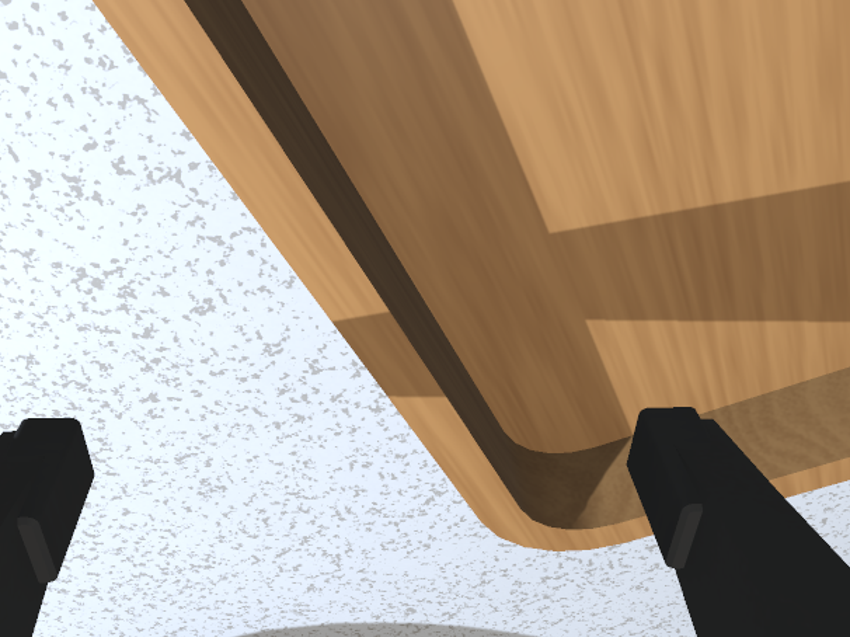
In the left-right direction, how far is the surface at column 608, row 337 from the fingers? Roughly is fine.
4 cm right
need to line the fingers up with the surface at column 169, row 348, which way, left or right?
Left
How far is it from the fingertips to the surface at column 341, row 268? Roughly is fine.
About 2 cm
